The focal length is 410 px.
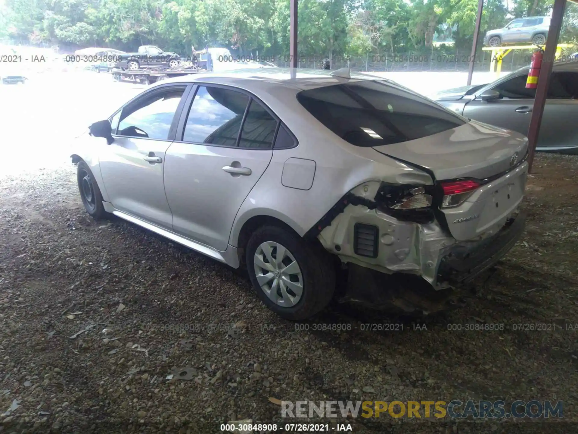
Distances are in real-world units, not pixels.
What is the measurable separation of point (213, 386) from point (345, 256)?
103 centimetres

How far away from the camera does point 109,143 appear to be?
3.87 m

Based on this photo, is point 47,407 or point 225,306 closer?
point 47,407

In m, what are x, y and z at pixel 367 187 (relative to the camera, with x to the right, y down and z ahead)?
(0.41, -0.16, 2.13)

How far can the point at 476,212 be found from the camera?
2219 millimetres

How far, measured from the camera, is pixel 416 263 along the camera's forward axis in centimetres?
216

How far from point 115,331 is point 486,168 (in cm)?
253

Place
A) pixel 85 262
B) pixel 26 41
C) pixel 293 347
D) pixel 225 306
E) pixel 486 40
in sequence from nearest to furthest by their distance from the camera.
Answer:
pixel 293 347
pixel 225 306
pixel 85 262
pixel 26 41
pixel 486 40

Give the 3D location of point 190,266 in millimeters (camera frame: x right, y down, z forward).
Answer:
(-869, 432, 3584)

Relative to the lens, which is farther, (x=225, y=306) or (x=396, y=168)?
(x=225, y=306)

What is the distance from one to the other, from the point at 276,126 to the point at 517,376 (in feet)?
6.60

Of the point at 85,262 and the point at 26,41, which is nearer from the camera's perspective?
the point at 85,262

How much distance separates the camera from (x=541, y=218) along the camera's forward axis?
171 inches

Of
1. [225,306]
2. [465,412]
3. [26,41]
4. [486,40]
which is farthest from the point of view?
[486,40]

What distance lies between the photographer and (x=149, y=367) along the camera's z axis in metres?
2.41

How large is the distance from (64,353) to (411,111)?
9.07 ft

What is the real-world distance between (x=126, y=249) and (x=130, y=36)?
758cm

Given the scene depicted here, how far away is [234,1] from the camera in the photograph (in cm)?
782

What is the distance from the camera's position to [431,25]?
1080cm

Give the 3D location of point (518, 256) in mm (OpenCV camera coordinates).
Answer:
(1998, 342, 3551)

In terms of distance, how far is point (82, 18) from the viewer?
30.8ft

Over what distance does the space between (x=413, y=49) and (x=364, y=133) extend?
9.47m

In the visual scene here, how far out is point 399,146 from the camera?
2.29 m
